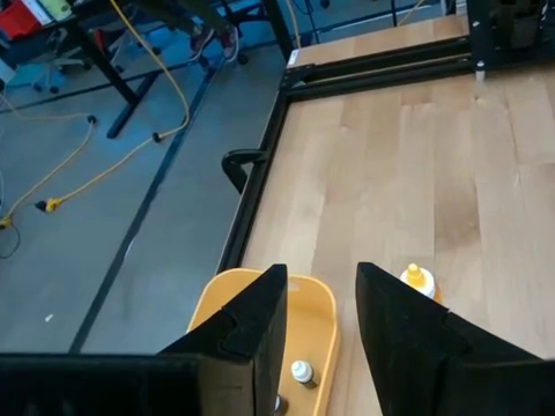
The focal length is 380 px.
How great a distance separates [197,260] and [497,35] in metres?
1.44

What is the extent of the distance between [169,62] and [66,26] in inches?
45.70

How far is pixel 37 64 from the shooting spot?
423.4cm

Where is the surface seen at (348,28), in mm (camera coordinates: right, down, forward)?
(475, -1196, 2477)

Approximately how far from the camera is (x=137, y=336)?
5.138ft

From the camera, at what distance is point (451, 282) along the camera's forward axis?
0.38 m

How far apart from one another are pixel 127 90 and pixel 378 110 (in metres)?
2.79

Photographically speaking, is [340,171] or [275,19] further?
[275,19]

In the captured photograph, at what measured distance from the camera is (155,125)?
8.633 ft

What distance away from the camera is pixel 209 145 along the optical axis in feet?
7.30

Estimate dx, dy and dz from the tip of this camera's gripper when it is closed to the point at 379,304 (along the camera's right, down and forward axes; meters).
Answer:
(0.009, 0.002, -0.026)

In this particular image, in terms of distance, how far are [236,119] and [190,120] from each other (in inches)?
14.96

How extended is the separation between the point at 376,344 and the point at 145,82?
11.113 ft

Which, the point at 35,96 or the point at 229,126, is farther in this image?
the point at 35,96

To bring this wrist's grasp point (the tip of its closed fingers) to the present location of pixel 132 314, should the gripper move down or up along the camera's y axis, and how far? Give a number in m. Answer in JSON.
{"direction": "down", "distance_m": 0.449}

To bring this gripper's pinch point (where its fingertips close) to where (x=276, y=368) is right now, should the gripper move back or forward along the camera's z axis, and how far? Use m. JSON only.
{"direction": "back", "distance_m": 0.026}

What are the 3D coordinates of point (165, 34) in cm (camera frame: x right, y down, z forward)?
(-107.7, -168.4, 365.1)

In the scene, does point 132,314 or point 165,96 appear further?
point 165,96

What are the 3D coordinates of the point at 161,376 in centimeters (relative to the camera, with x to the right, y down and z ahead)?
(-1.1, 1.6, 3.5)

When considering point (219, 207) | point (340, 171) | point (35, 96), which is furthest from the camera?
point (35, 96)

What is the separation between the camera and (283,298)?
88 millimetres

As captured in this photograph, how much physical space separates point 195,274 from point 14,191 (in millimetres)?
2021

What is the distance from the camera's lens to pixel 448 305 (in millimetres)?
368

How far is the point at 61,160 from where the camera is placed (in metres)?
2.84

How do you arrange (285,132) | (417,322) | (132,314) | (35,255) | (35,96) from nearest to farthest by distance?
(417,322) → (285,132) → (132,314) → (35,255) → (35,96)

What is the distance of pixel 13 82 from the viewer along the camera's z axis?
438.4 cm

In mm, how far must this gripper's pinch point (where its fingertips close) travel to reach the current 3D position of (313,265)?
352
